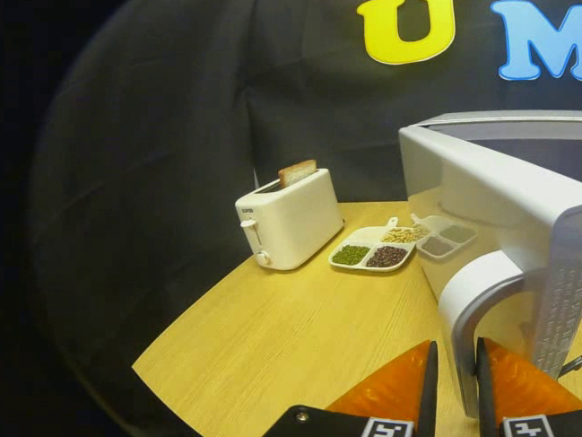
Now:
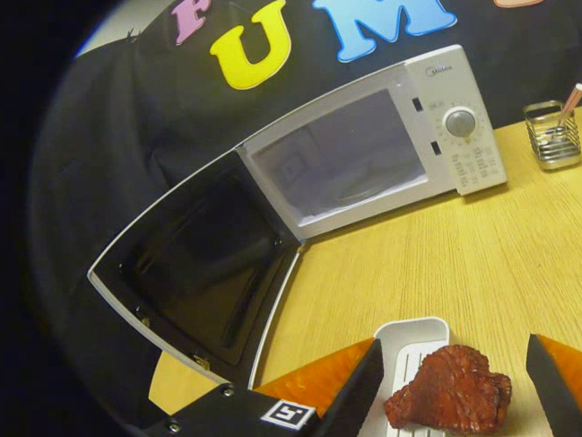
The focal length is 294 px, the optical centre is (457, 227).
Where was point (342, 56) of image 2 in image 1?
[503, 72]
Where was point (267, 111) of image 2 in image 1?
[402, 96]
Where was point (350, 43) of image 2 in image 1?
[516, 62]
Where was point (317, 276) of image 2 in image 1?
hidden
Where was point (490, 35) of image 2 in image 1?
out of view
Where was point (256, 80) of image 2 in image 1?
[401, 58]
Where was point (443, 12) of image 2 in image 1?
out of view
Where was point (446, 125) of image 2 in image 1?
out of view
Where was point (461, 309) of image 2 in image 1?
out of view
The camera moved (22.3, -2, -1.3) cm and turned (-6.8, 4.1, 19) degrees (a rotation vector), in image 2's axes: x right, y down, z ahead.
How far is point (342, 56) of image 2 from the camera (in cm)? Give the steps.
Match in image 1: (503, 72)
Lens distortion: too large to triangulate
Estimated depth ~ 63.8 cm
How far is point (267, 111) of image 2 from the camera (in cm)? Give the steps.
Match in image 1: (402, 96)
Lens distortion: too large to triangulate
Estimated depth ~ 69.4 cm
